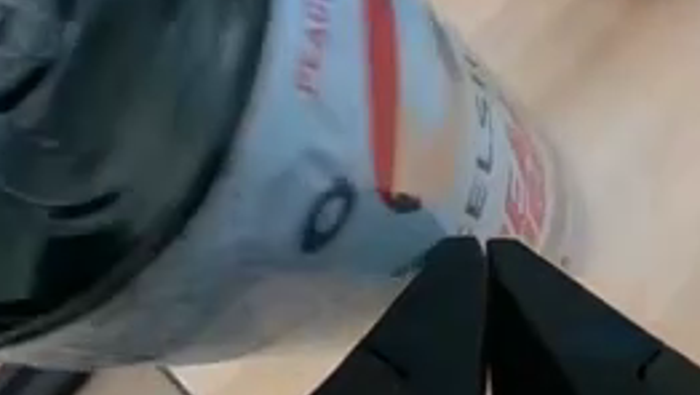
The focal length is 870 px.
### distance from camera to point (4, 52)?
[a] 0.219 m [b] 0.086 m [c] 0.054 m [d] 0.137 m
b

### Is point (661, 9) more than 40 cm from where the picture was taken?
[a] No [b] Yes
a

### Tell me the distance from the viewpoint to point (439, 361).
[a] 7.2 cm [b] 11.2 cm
a

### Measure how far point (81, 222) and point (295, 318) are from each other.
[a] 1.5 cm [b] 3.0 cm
b

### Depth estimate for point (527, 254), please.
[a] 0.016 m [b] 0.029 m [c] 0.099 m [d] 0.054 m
c

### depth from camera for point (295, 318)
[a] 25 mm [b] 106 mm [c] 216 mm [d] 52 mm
b

